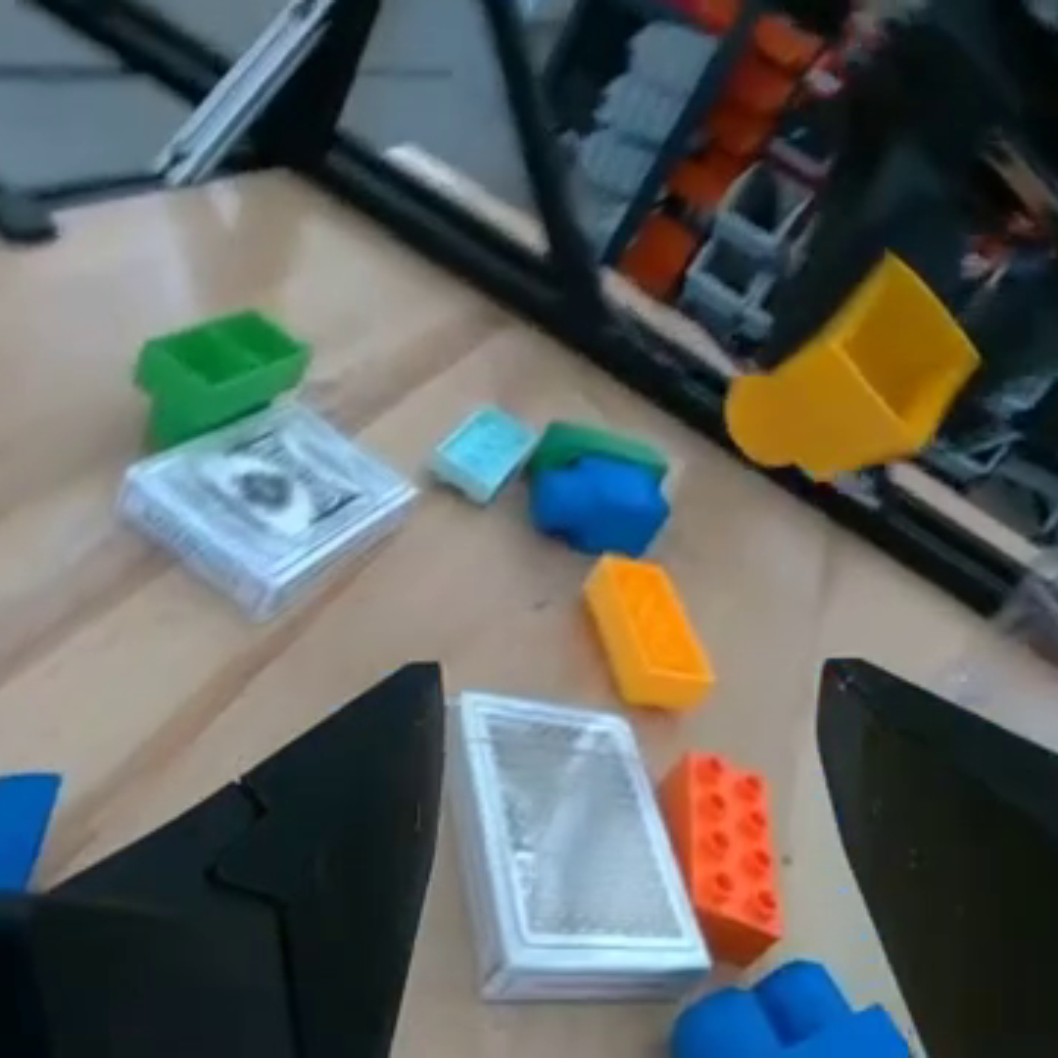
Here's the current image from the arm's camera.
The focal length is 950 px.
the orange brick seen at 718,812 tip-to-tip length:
2.6 inches.
